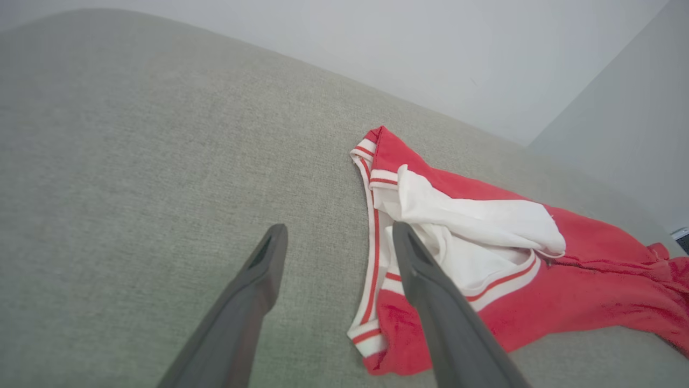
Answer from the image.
Distance of pixel (388, 192) relative to pixel (106, 233)?
A. 81.0 centimetres
B. 30.1 centimetres
C. 49.4 centimetres
D. 18.4 centimetres
Answer: D
Report the depth difference of pixel (633, 290) with respect to pixel (213, 256).
A. 7.0 centimetres
B. 10.2 centimetres
Answer: A
Let me know the depth of pixel (106, 233).
A. 14.3 centimetres
B. 23.7 centimetres
Answer: A
Guess how far pixel (467, 193) is from the lens.
A. 24.5 centimetres
B. 17.0 centimetres
C. 11.9 centimetres
Answer: A
Say the depth of pixel (563, 280).
A. 165.7 centimetres
B. 83.4 centimetres
C. 21.2 centimetres
D. 42.0 centimetres
Answer: C
How far is pixel (388, 192) from where the picture was taken?
A. 12.3 centimetres
B. 21.0 centimetres
Answer: B
Checking: how far is pixel (625, 40) from my camera right now?
A. 51.4 centimetres
B. 30.1 centimetres
C. 150.5 centimetres
D. 88.0 centimetres
Answer: A
